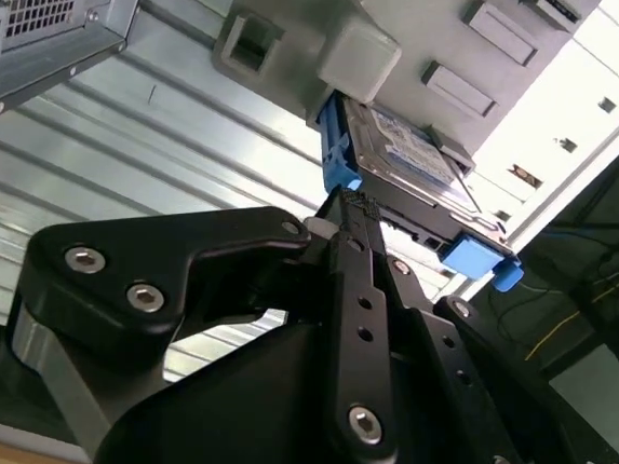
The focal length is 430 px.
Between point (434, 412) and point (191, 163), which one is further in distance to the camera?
point (191, 163)

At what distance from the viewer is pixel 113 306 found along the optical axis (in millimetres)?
66

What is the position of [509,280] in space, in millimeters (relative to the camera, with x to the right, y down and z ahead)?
(106, 25, 222)

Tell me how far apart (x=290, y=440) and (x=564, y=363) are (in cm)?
200.5

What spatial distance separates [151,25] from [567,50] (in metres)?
0.306

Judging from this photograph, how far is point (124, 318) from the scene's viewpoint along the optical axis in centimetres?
6.6

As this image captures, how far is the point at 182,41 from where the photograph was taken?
0.314 m

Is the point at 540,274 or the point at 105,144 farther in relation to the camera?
the point at 540,274

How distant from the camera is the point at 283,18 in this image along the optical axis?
0.299m

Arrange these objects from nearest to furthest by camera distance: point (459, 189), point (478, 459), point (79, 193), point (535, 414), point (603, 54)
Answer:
point (478, 459), point (535, 414), point (459, 189), point (603, 54), point (79, 193)

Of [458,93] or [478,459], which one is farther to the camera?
[458,93]

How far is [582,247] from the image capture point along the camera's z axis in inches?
53.08

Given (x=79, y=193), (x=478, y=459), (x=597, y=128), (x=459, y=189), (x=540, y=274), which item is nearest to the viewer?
(x=478, y=459)

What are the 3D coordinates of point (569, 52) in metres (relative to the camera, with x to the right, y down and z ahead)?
(0.196, -0.135, 0.315)

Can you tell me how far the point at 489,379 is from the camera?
0.099m

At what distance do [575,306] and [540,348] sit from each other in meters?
0.234

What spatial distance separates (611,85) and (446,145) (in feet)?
0.481

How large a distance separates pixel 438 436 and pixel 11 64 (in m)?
0.231

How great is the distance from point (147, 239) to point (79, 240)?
0.012 meters

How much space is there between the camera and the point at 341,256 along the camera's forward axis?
0.110 m

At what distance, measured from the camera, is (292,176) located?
373 millimetres

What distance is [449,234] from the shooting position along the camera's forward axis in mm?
218

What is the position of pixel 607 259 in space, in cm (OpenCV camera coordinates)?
(98.5, 9.1, 137.3)
